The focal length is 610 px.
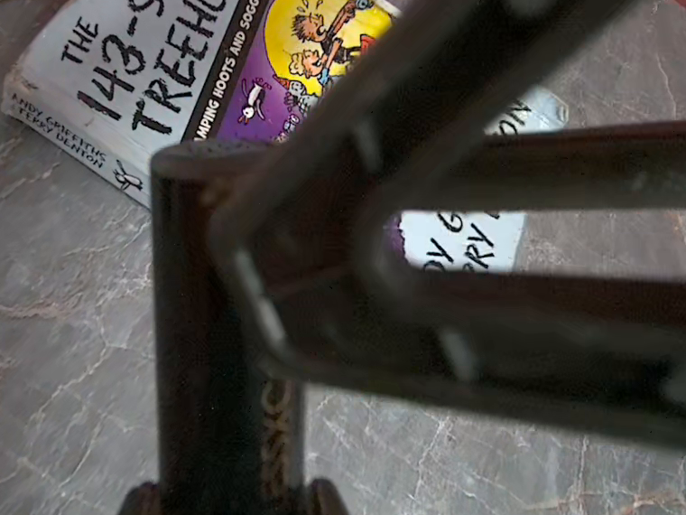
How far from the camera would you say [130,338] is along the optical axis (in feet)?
0.661

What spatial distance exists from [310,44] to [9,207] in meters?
0.132

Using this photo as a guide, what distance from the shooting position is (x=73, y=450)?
0.182 meters

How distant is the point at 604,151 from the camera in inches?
3.57

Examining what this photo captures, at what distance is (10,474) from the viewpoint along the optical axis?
0.171m

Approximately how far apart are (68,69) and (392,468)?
177 millimetres

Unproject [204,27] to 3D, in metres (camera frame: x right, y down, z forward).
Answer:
(-0.055, -0.085, 0.227)

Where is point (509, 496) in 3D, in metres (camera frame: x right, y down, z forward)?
(0.058, 0.080, 0.256)

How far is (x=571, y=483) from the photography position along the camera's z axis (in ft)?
0.895

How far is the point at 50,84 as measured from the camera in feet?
0.634

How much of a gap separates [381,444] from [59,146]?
15.4 centimetres

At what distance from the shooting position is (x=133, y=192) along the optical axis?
213 mm

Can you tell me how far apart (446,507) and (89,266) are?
0.150 metres

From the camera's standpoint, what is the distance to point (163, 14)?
220mm

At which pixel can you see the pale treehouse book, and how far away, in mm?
(177, 22), 222 mm
